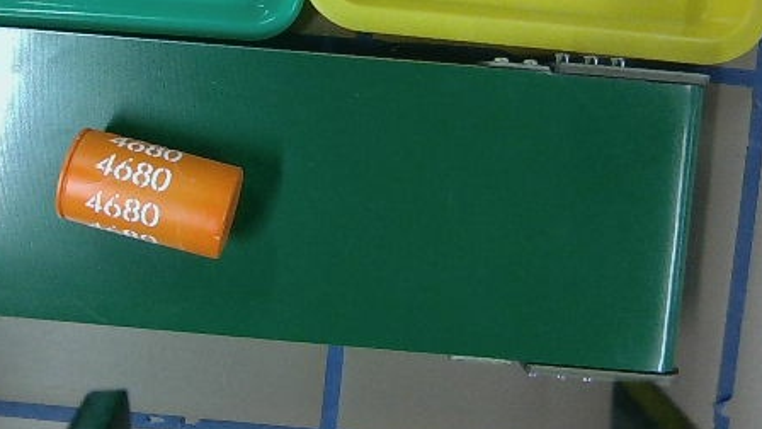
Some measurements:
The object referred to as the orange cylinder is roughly 86 millimeters long.
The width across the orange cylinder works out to 46 millimeters.
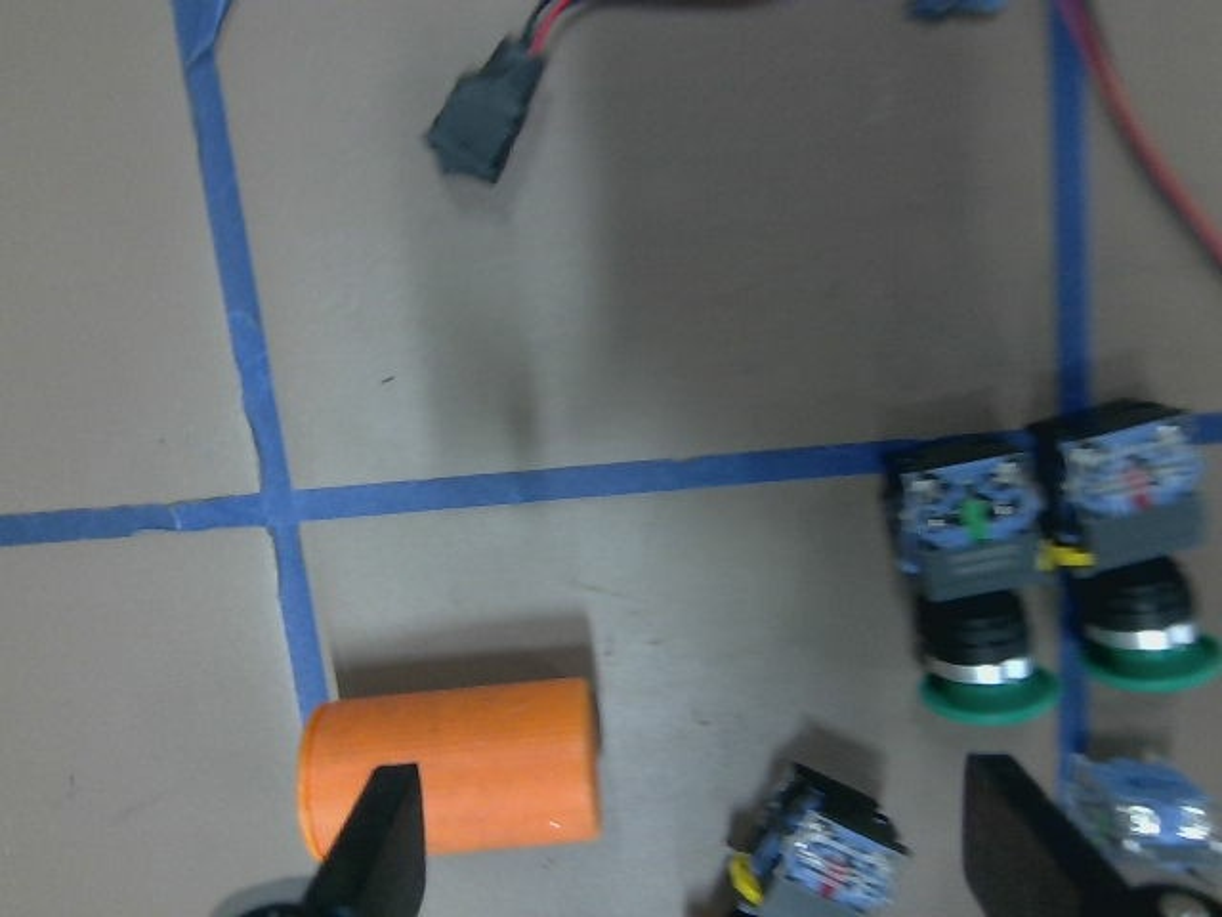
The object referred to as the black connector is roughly 38 millimeters long.
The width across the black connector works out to 20 millimeters.
